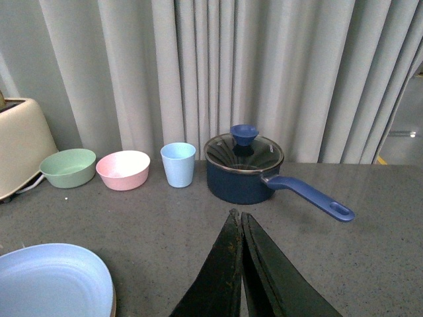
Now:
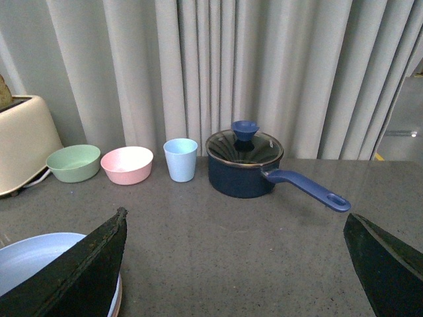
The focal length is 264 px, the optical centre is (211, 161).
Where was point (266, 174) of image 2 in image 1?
[266, 180]
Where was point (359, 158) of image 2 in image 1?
[360, 161]
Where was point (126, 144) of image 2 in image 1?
[122, 147]
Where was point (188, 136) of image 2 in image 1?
[185, 139]
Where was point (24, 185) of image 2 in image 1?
[17, 191]
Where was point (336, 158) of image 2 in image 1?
[338, 161]
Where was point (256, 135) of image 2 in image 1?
[255, 139]
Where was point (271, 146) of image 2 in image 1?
[272, 151]
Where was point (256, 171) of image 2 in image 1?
[256, 177]
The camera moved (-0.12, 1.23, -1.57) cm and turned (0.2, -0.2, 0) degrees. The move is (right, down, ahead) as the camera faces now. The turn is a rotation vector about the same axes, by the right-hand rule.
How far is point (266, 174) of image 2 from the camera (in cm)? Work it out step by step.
In image 1: (266, 180)
Lens distortion: small
Corrected for the turn = (266, 180) rotated by (-0.2, 0.2, 0) degrees = (267, 181)
Disparity in y = 181 - 174 = 7 px, too small to triangulate
Depth by eye ≈ 51.2 cm
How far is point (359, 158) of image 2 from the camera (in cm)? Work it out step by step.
In image 1: (360, 161)
Lens distortion: small
Corrected for the turn = (360, 161) rotated by (-0.2, 0.2, 0) degrees = (361, 162)
Disparity in y = 162 - 158 = 4 px, too small to triangulate
Depth by eye ≈ 71.8 cm
